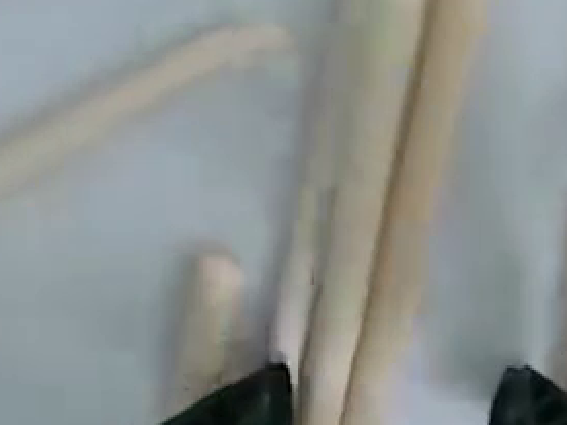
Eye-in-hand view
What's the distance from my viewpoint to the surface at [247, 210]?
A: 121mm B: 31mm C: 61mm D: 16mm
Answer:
A: 121mm
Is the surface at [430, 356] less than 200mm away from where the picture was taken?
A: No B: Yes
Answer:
B: Yes
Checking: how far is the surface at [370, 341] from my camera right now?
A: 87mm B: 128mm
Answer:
B: 128mm
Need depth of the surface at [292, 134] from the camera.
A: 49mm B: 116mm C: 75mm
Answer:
B: 116mm
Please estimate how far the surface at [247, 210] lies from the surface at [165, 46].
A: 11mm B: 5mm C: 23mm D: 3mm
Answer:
C: 23mm
